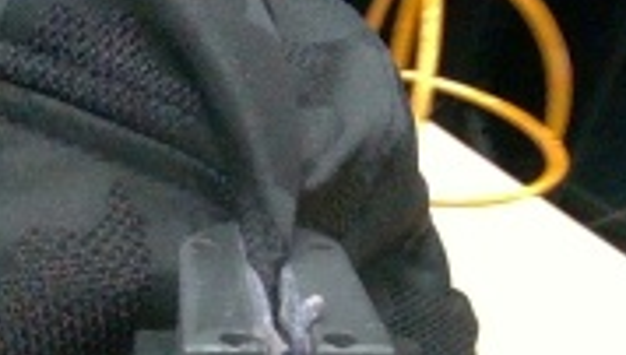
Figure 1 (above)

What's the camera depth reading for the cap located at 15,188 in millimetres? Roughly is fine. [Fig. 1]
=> 101 millimetres.
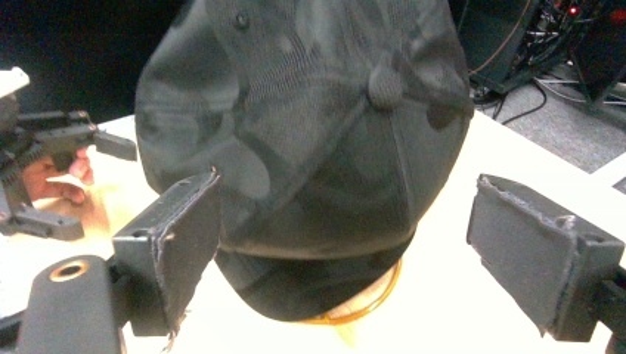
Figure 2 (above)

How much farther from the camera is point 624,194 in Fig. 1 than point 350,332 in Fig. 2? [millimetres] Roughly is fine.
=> 1537 millimetres.
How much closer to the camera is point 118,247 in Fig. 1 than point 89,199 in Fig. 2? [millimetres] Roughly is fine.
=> 272 millimetres.
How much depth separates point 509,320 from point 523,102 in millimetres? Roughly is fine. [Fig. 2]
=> 1313 millimetres.
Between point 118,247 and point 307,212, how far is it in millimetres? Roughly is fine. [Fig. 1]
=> 36 millimetres.
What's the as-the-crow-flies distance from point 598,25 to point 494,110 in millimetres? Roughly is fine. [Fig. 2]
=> 608 millimetres.
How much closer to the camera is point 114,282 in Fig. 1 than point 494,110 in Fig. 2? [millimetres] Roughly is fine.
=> 1438 millimetres.
